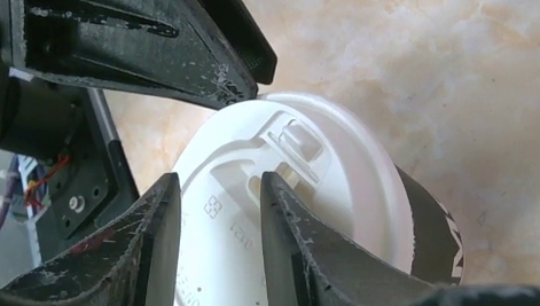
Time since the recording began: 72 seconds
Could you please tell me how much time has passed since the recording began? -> It has been 72 seconds since the recording began.
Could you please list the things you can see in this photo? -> I can see a cup with a lid, black gripper parts, some wires and a marbled beige surface.
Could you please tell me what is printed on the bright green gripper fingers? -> The gripper fingers are black, not green.
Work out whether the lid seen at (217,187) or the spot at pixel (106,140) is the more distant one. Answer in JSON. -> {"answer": "spot at pixel (106,140)"}
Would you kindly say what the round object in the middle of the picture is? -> It is a white plastic lid on a dark cup.
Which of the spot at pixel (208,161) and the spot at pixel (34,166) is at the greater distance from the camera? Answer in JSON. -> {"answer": "spot at pixel (34,166)"}
